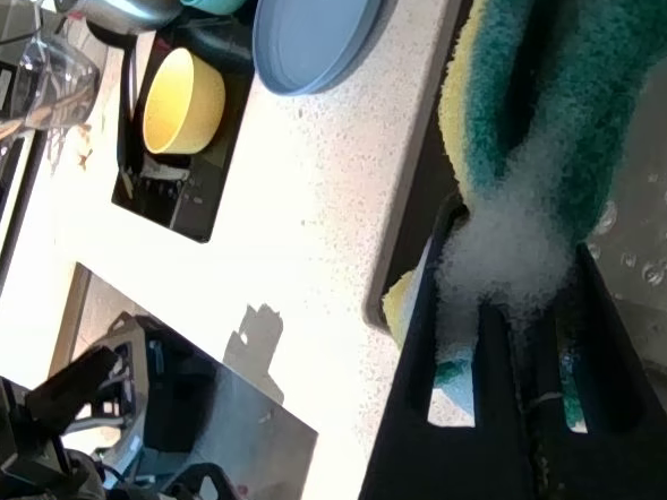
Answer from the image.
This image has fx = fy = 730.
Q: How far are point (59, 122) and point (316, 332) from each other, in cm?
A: Approximately 82.0 cm
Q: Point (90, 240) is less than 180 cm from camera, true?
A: Yes
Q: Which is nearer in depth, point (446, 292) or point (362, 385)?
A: Point (446, 292)
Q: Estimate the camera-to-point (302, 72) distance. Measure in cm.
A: Approximately 72.5 cm
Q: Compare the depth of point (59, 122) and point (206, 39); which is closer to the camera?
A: Point (206, 39)
